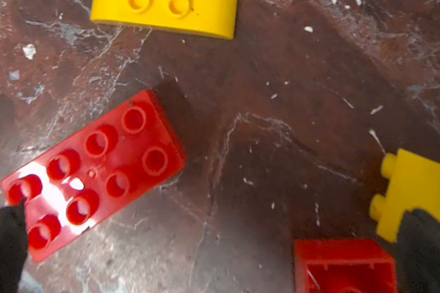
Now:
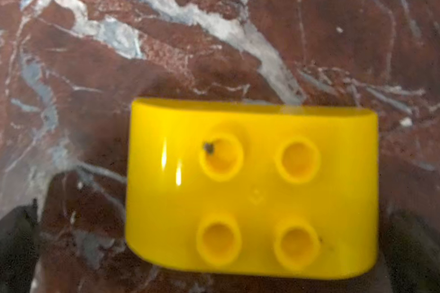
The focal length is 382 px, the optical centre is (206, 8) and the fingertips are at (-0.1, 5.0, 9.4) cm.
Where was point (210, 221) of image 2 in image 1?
out of view
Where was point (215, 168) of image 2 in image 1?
out of view
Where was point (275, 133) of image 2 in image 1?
out of view
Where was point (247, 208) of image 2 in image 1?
out of view
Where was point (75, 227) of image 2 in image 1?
[61, 21]
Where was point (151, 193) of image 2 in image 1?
out of view
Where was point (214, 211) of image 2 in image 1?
out of view
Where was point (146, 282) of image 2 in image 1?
[100, 55]
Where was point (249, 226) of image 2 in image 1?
out of view
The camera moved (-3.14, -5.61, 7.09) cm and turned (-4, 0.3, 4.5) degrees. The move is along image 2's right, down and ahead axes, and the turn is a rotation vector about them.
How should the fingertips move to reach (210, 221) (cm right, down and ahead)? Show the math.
Match in image 1: out of view, so can't triangulate
Estimated depth ≈ 8.1 cm
Right of the camera ≈ 0.1 cm
Down from the camera ≈ 4.2 cm
From the fingertips = (right, down, depth) - fingertips = (0.1, 4.2, 8.1) - (-0.1, 5.0, 9.4) = (0.2, -0.8, -1.3) cm
Between the fingers? maybe
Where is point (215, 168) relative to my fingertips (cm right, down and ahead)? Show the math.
Match in image 1: out of view, so can't triangulate
Estimated depth ≈ 8.3 cm
Right of the camera ≈ 0.2 cm
Down from the camera ≈ 3.3 cm
From the fingertips = (right, down, depth) - fingertips = (0.2, 3.3, 8.3) - (-0.1, 5.0, 9.4) = (0.3, -1.7, -1.1) cm
Between the fingers? no
